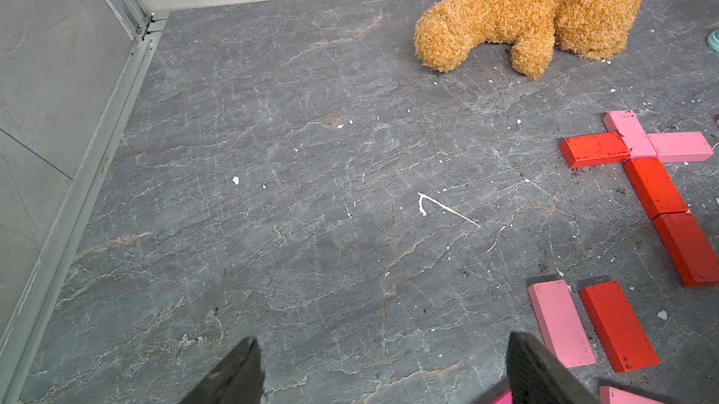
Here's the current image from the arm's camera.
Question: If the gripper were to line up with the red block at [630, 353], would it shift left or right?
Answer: Right

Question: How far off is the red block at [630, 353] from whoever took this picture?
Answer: 24.8 cm

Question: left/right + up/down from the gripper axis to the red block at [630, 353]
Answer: 18.8 cm right, 13.9 cm down

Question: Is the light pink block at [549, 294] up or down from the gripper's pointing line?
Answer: Down

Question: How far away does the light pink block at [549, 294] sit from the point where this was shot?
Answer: 27.1 cm

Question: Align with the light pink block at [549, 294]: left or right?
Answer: Right

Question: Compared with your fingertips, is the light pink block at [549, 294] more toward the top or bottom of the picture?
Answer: Top

